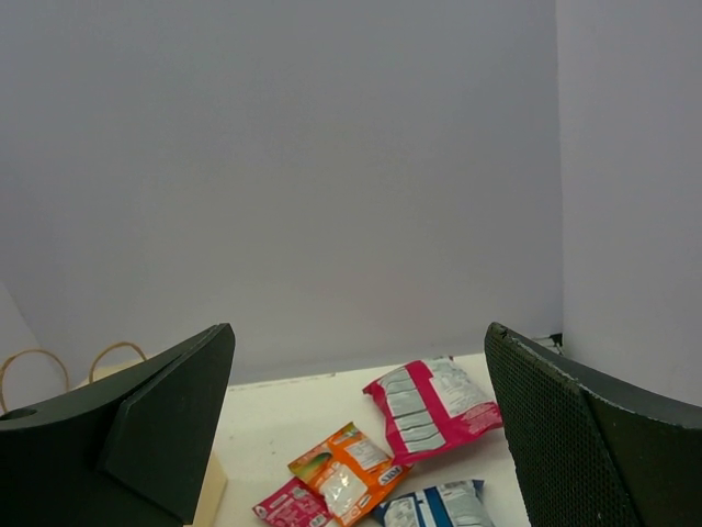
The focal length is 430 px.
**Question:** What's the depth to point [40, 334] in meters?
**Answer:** ~1.011 m

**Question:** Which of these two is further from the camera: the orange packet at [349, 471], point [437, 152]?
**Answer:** point [437, 152]

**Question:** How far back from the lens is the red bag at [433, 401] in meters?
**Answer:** ~0.724 m

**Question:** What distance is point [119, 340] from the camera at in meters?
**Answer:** ~1.006 m

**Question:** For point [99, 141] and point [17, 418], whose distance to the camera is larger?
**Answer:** point [99, 141]

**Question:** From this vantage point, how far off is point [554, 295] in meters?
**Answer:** ~0.889 m

